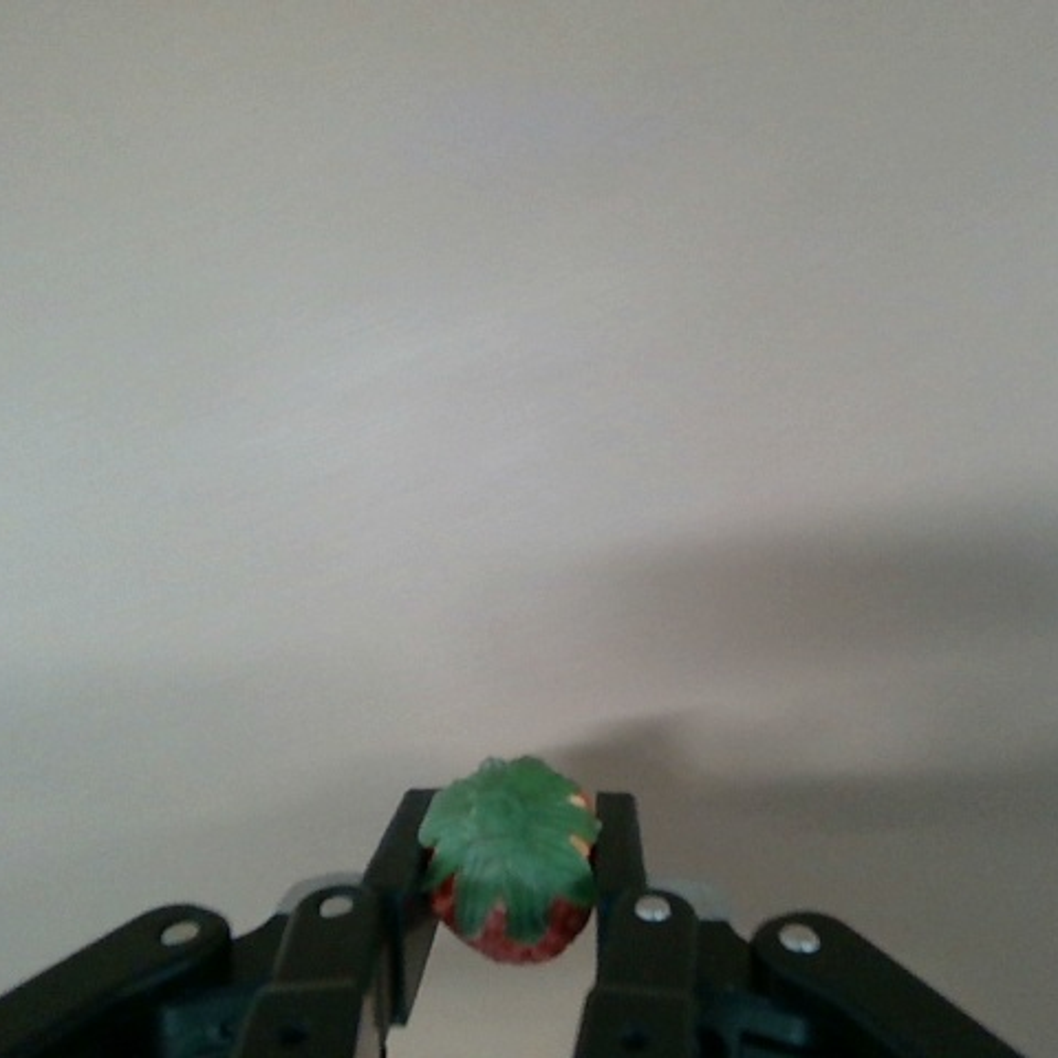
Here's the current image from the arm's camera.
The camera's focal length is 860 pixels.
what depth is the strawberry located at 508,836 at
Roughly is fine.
approx. 13cm
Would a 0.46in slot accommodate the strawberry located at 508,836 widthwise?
no
